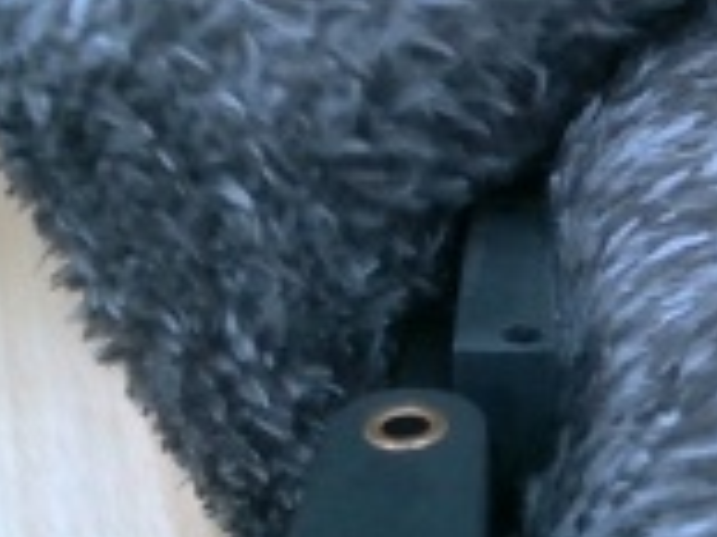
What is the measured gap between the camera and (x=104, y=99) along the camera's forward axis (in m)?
0.089

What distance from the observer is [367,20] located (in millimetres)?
87

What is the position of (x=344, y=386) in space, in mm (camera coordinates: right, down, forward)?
(-1, 11, 95)

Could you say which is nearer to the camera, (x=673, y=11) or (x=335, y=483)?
(x=335, y=483)

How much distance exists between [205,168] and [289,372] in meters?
0.020

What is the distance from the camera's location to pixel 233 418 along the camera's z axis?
96mm

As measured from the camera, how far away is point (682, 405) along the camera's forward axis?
0.250 ft

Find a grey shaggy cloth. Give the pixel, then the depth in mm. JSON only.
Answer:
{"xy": [543, 53], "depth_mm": 88}

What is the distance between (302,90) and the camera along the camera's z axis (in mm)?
87

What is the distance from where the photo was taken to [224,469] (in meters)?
0.098

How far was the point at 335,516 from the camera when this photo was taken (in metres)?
0.064

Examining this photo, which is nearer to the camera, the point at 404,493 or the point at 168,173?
the point at 404,493

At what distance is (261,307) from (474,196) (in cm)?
2.1

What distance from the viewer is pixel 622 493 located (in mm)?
74

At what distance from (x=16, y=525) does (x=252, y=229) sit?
0.149 m

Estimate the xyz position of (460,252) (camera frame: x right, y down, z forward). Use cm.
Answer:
(1.0, -0.2, 9.3)

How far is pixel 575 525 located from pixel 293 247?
0.111 feet
